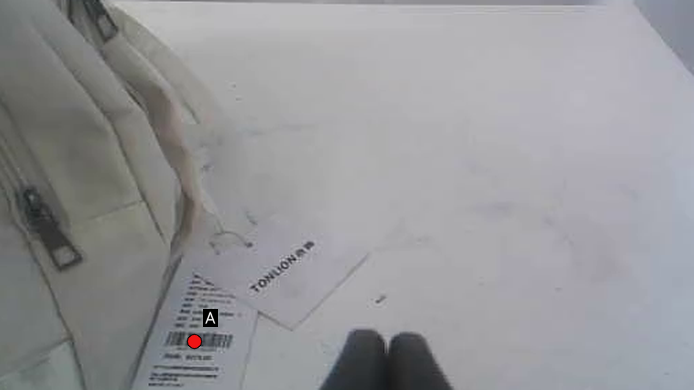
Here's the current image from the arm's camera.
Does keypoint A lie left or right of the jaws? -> left
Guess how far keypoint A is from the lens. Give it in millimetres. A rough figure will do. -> 331
